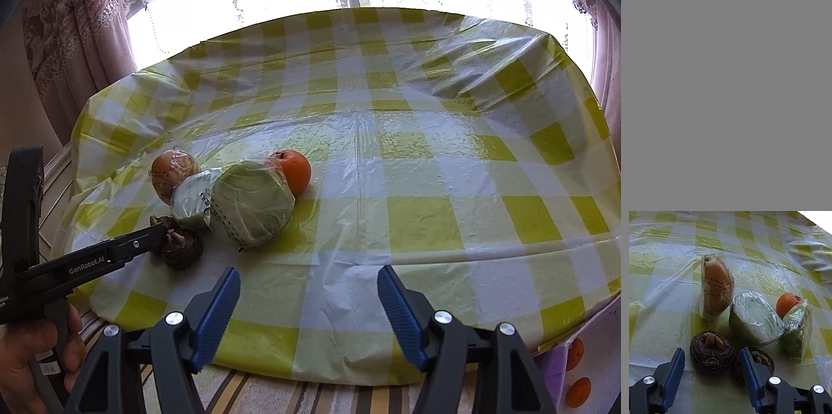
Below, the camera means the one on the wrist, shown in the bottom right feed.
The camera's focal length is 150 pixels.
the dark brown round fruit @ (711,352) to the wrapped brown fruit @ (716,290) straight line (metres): 0.052
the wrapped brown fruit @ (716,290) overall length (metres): 0.057
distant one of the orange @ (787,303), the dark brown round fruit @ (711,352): orange
